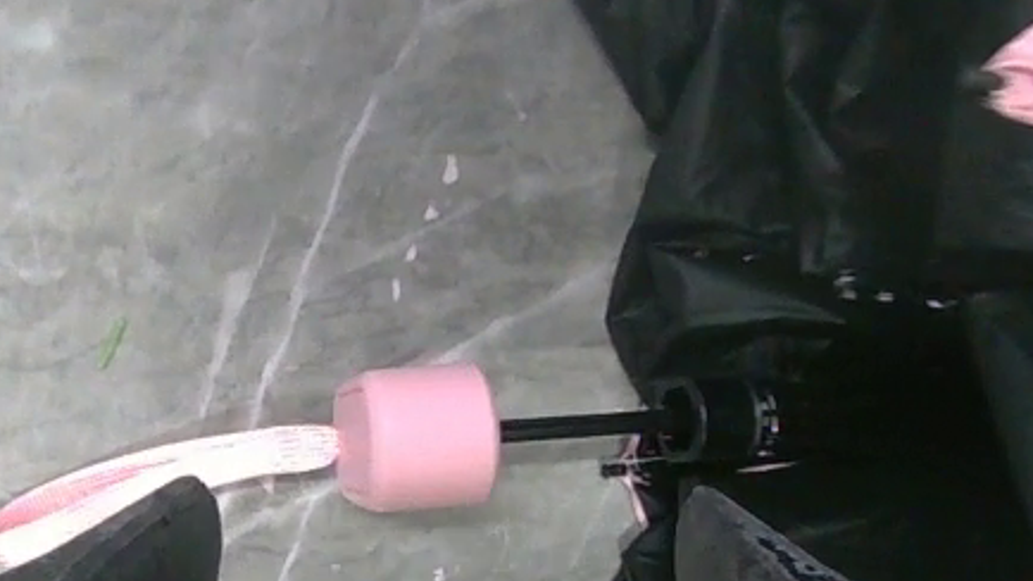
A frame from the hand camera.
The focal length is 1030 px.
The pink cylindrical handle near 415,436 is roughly 3.6 centimetres across.
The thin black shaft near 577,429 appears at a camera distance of 25.6 centimetres.
